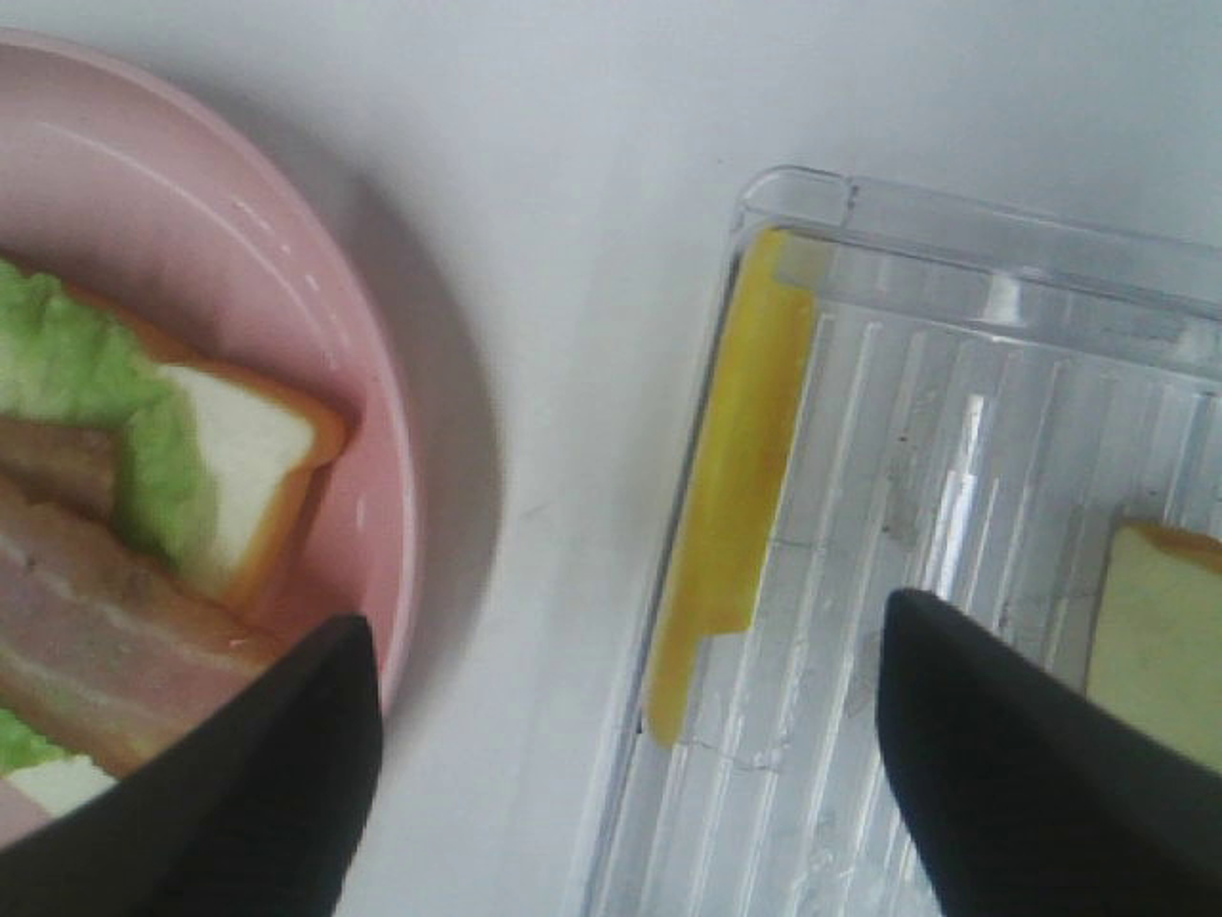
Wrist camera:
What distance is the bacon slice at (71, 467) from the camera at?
Somewhere near 20cm.

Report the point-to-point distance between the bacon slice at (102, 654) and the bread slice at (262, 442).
They're about 5cm apart.

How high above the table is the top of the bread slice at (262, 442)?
It reaches 3cm.

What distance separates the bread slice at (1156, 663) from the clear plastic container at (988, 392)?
They're about 7cm apart.

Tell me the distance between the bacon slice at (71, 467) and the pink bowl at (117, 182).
7cm

